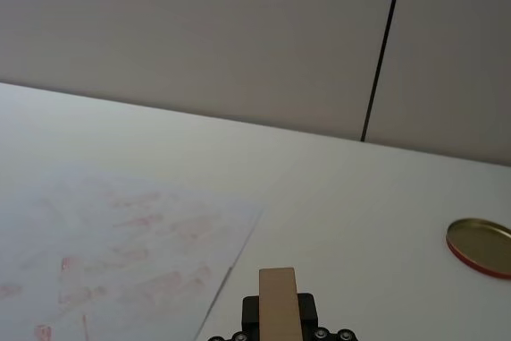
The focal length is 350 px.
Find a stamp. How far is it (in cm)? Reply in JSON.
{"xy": [279, 296], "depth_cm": 16.0}
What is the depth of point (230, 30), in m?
0.38
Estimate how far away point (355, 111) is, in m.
0.39
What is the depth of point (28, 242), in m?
0.25
